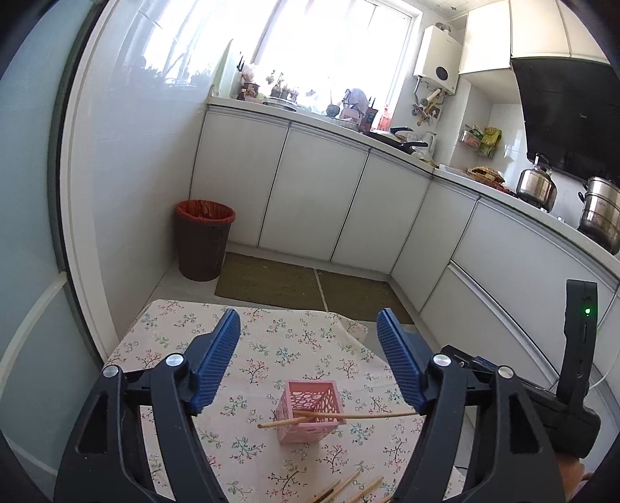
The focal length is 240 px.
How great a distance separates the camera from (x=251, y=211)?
113.2 centimetres

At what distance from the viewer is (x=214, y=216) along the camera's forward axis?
3.379ft

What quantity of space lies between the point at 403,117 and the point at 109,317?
1939 millimetres

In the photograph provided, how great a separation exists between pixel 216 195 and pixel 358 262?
33.35 inches

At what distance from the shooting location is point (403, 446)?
305mm

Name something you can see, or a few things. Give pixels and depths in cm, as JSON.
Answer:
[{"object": "pink lattice basket", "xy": [311, 406], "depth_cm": 33.2}, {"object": "red liner", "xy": [205, 209], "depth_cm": 101.6}, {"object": "floral tablecloth", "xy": [295, 348], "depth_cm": 47.5}]

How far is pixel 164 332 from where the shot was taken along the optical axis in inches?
15.58

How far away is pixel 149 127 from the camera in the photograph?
480 millimetres

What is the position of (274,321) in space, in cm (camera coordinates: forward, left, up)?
(52.1, 8.0, -15.5)

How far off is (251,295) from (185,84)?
0.880 m

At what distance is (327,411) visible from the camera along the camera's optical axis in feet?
0.987

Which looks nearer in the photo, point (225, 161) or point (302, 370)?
point (302, 370)

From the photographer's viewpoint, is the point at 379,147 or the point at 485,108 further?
the point at 485,108

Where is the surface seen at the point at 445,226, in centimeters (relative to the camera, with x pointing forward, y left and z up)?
(101.3, -65.1, 12.9)

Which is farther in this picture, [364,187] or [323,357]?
[364,187]

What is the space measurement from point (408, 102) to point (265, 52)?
3.653 feet

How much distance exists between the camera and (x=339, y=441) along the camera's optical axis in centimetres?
30.5

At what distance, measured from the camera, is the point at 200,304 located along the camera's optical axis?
1.632 ft
